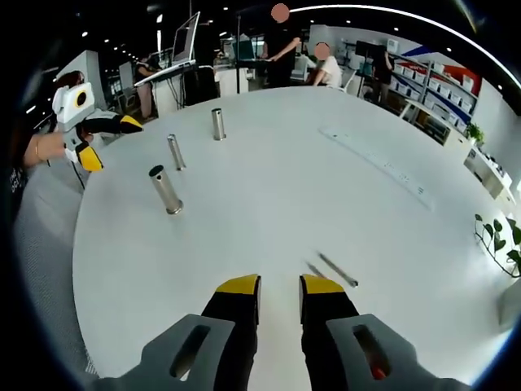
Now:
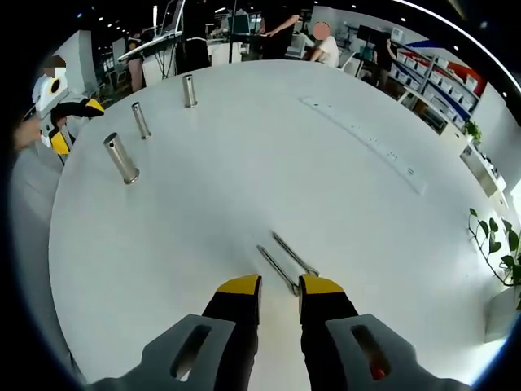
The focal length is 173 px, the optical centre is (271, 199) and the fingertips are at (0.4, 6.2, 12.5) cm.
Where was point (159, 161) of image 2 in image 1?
[203, 194]
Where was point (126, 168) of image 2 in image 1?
[171, 199]
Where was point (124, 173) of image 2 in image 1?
[167, 204]
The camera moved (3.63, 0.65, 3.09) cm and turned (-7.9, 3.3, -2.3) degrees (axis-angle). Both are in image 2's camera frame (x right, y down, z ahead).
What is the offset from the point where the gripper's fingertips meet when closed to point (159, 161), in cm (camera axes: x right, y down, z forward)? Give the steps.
Match in image 1: (203, 194)
Lens distortion: too large to triangulate
Depth ≈ 18.3 cm
Right of the camera ≈ -14.2 cm
Down from the camera ≈ -4.8 cm
From the fingertips = (right, down, depth) − fingertips = (-14.2, -4.8, 18.3) − (0.4, 6.2, 12.5) = (-14.6, -11.0, 5.8) cm
Is that point where the fingertips would close? no
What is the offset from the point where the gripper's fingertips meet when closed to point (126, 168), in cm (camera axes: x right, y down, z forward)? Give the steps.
Match in image 1: (171, 199)
Lens distortion: too large to triangulate
Depth ≈ 14.5 cm
Right of the camera ≈ -16.8 cm
Down from the camera ≈ -3.6 cm
From the fingertips = (right, down, depth) − fingertips = (-16.8, -3.6, 14.5) − (0.4, 6.2, 12.5) = (-17.2, -9.8, 2.0) cm
Is that point where the fingertips would close? no
